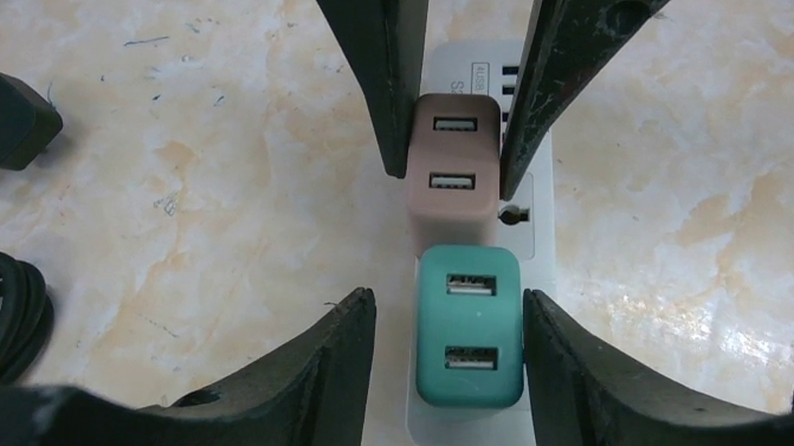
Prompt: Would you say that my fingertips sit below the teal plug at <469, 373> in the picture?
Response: no

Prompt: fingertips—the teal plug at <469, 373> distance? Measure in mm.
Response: 34

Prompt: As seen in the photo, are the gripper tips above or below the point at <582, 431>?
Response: above

